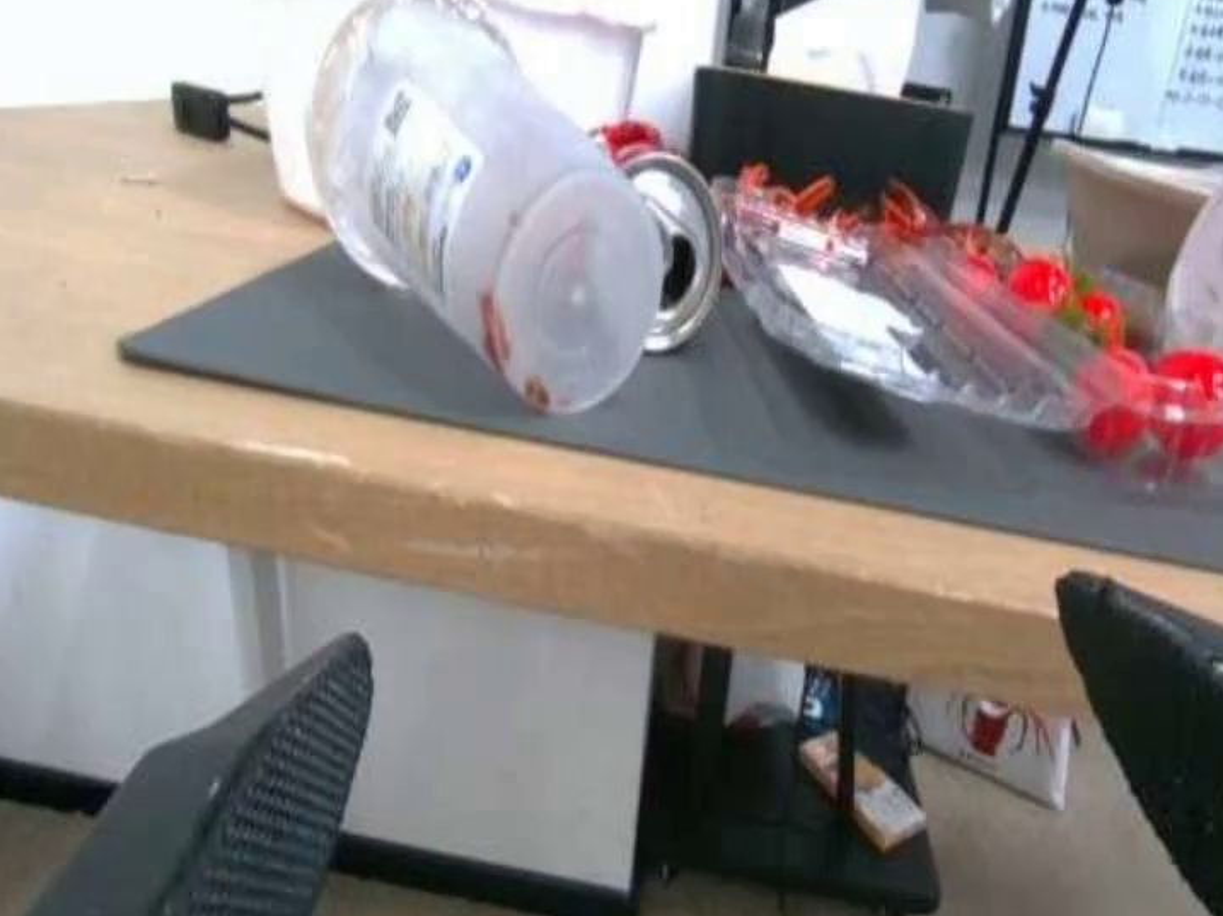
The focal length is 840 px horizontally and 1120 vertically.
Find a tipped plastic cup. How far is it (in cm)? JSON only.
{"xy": [478, 195], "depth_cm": 22.5}
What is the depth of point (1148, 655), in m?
0.097
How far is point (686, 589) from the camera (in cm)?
19.9
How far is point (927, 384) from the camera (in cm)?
23.1
